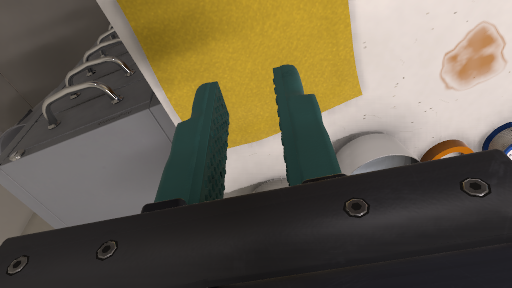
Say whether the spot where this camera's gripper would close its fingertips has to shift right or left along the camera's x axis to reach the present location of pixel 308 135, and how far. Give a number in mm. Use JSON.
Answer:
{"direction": "right", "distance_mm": 19}

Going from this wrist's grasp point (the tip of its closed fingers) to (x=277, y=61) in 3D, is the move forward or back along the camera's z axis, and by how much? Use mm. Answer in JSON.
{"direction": "forward", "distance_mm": 101}

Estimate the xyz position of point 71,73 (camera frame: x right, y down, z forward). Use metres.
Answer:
(-0.313, -0.119, 0.544)

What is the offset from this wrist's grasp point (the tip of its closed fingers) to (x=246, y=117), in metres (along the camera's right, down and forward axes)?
(-0.005, 0.001, 0.128)

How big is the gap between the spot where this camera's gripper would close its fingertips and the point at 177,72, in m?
0.117

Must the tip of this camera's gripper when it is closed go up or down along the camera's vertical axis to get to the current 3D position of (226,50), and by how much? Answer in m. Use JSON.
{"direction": "up", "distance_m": 0.046}

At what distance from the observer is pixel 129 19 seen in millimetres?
220

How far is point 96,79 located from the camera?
61.4cm

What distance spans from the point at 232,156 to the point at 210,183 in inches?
8.08

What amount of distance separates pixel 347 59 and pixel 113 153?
352 mm

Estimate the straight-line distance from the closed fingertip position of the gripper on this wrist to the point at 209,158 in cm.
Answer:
5.3

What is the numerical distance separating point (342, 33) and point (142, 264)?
227 mm

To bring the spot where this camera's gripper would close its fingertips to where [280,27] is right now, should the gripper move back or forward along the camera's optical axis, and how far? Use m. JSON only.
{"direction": "forward", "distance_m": 0.085}

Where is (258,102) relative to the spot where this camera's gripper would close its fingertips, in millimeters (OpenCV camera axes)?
(5, -11, 120)

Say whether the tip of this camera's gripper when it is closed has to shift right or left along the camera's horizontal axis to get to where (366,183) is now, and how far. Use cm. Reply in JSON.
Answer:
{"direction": "right", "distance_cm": 2.5}

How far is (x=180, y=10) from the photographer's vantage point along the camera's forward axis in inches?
8.72

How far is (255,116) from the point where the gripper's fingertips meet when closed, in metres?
0.128

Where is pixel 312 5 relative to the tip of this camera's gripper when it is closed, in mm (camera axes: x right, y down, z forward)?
(43, -75, 79)

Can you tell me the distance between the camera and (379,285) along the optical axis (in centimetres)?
4.7

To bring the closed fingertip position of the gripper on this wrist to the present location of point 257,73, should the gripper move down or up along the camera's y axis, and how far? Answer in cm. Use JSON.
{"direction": "up", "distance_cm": 3.2}
